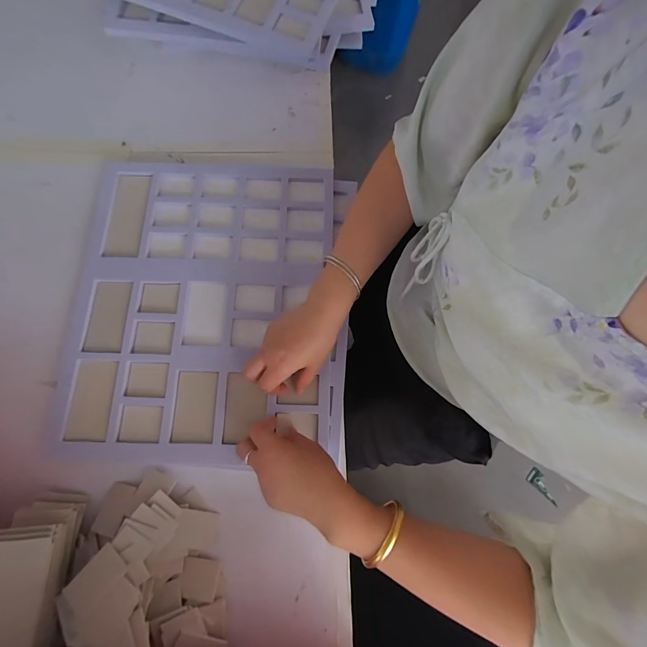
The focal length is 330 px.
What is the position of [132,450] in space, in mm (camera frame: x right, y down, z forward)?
(-236, 157, 406)

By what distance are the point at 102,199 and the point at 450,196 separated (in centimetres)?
48.6

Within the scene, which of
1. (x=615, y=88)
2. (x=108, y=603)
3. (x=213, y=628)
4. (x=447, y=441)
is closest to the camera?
(x=615, y=88)

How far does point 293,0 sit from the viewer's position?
19.31 inches

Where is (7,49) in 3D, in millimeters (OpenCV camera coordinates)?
(-697, -605, 727)

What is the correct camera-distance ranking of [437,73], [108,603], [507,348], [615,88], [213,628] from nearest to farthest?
[615,88] < [507,348] < [437,73] < [108,603] < [213,628]

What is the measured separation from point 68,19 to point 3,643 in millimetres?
1059

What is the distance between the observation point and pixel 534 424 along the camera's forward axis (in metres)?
0.222

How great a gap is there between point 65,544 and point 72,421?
13.7 cm

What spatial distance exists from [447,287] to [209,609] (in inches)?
17.19

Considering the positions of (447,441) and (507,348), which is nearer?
(507,348)

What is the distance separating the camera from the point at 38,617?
0.320 m

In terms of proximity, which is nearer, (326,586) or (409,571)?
(409,571)

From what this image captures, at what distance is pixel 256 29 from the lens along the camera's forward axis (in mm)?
481

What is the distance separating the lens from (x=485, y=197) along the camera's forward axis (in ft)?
0.742

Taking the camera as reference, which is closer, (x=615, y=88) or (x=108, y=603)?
(x=615, y=88)

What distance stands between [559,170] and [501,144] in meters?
0.035

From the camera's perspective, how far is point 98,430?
1.352ft

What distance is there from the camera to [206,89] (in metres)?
0.621

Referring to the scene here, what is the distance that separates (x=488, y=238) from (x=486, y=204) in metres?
0.026

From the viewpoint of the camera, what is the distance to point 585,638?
22.0cm

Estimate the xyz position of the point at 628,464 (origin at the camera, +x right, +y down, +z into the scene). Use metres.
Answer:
(0.162, 0.075, 0.175)

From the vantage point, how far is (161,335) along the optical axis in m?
0.440
